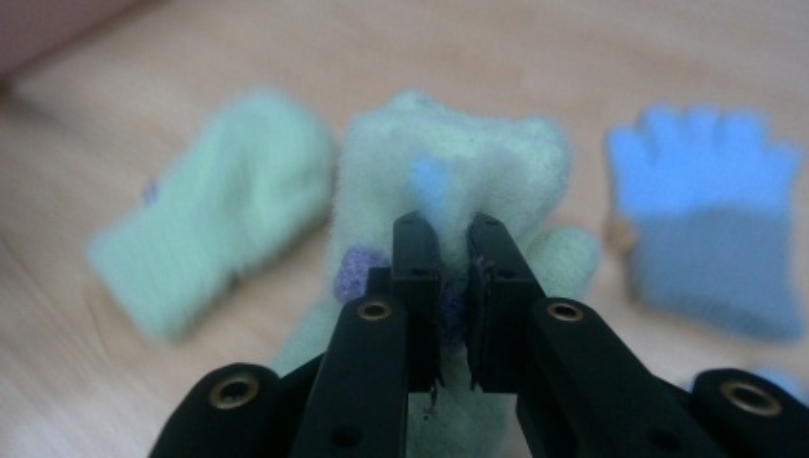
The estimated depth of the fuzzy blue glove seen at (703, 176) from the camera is 19.5 centimetres.
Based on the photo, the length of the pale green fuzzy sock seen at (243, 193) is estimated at 10.7 centimetres.
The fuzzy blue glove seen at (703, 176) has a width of 6.7 centimetres.
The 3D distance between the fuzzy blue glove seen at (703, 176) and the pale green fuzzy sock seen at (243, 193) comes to 20.9 centimetres.
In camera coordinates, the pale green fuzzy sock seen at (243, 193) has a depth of 17.0 centimetres.
